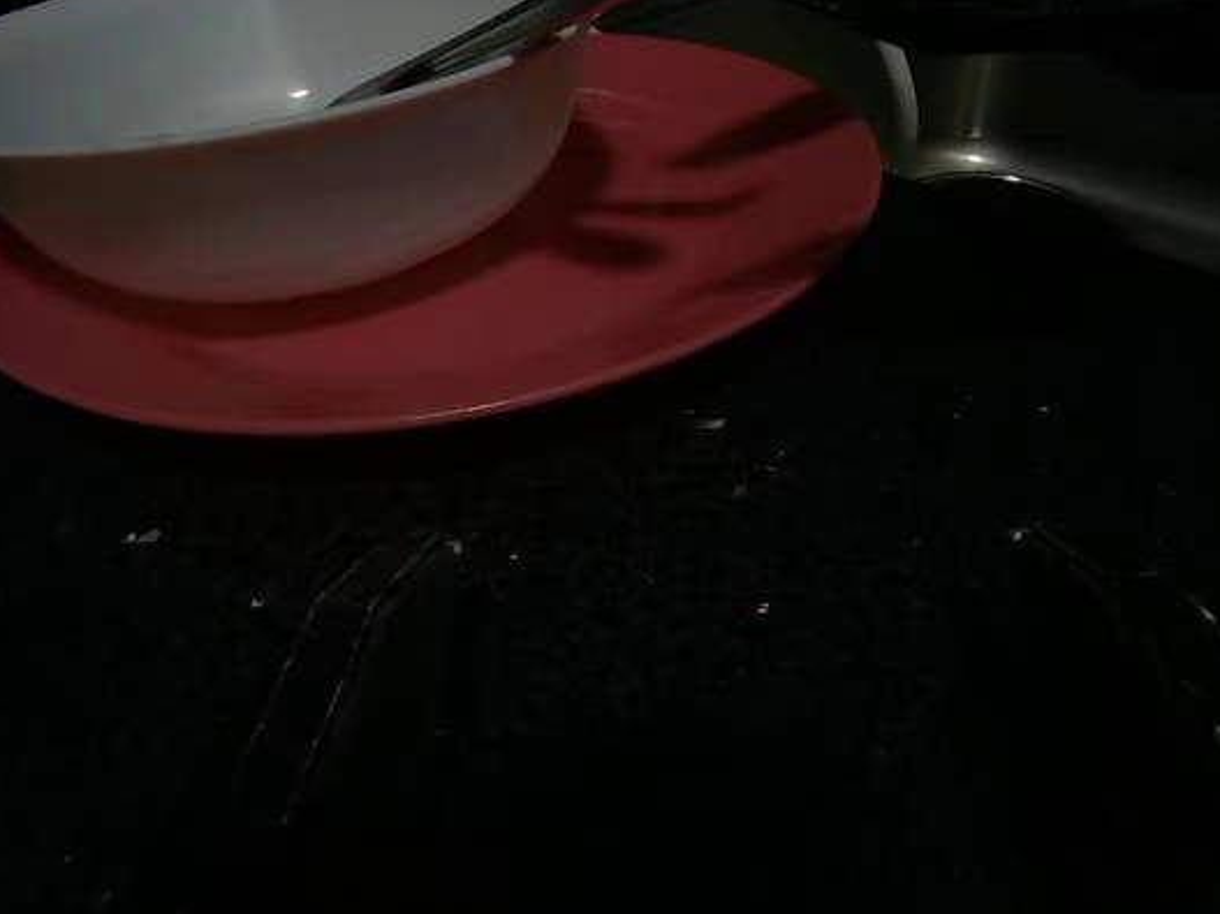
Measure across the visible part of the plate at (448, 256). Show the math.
Real size ~ 18.5 cm
Endpoints: (27, 384), (869, 129)
Size in pixels = sqrt((869 - 27)**2 + (384 - 129)**2) = 880 px
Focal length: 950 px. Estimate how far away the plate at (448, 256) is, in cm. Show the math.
Distance = focal length * real size / size in pixels = 950 * 18.5 / 880 = 20.0 cm
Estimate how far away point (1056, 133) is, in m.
0.241
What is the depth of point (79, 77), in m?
0.239
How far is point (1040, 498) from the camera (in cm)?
15.8
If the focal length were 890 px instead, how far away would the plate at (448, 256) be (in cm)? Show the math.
Distance = focal length * real size / size in pixels = 890 * 18.5 / 880 = 18.7 cm
